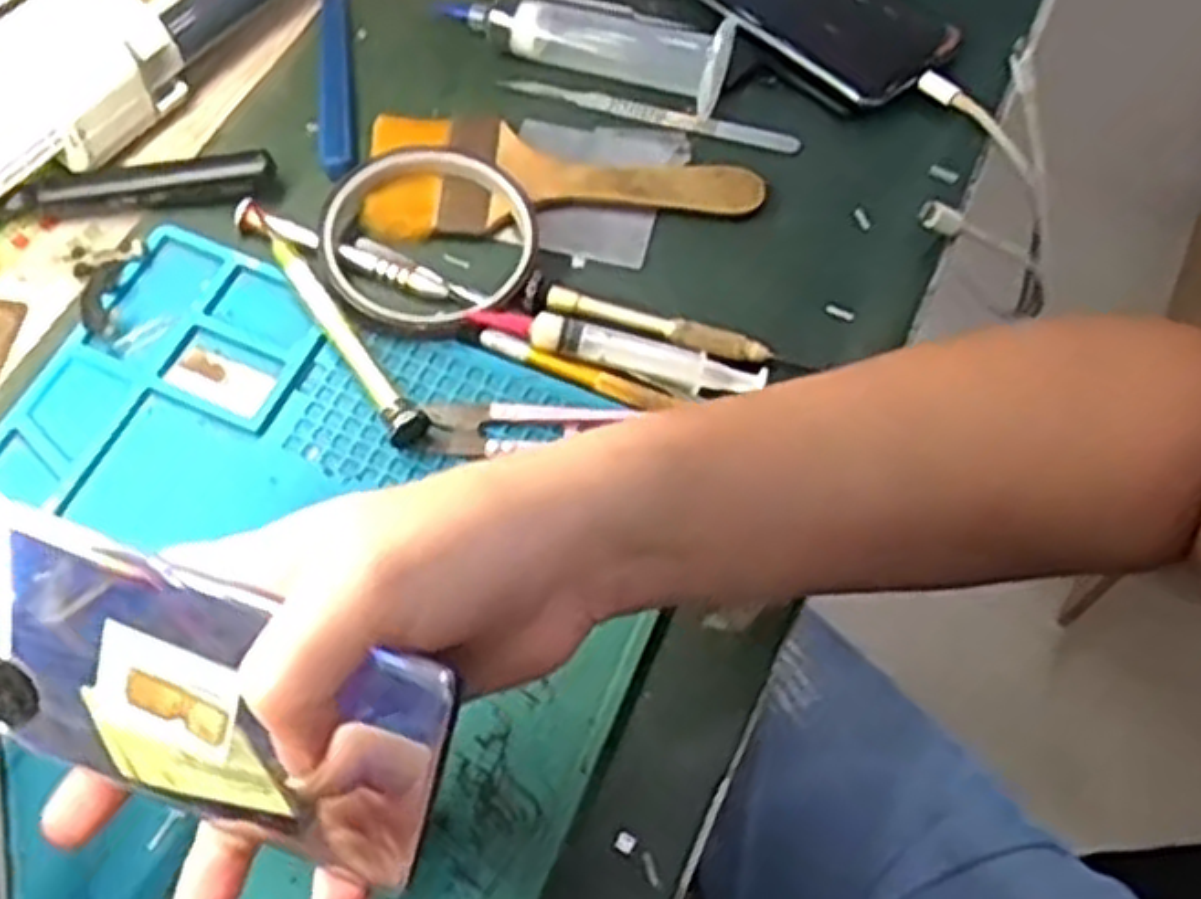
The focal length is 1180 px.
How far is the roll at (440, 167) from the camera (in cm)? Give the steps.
Edge pixels: (317, 245), (538, 245)
Real size parallel to the image plane ≈ 8.8 cm
Size in pixels = 538 - 317 = 221 px
Depth = focal length × real size / size in pixels = 1180 × 8.8 / 221 = 47.0 cm
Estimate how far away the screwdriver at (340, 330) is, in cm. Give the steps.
Edge pixels: (250, 201), (424, 442)
Real size parallel to the image plane ≈ 11.4 cm
Size in pixels = √((424 - 250)² + (442 - 201)²) = 297 px
Depth = focal length × real size / size in pixels = 1180 × 11.4 / 297 = 45.3 cm
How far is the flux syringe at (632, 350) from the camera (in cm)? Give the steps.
Edge pixels: (526, 325), (762, 388)
Real size parallel to the image plane ≈ 9.2 cm
Size in pixels = √((762 - 526)² + (388 - 325)²) = 244 px
Depth = focal length × real size / size in pixels = 1180 × 9.2 / 244 = 44.5 cm
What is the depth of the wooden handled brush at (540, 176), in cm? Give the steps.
Edge pixels: (368, 194), (765, 204)
Real size parallel to the image plane ≈ 16.6 cm
Size in pixels = √((765 - 368)² + (204 - 194)²) = 397 px
Depth = focal length × real size / size in pixels = 1180 × 16.6 / 397 = 49.3 cm
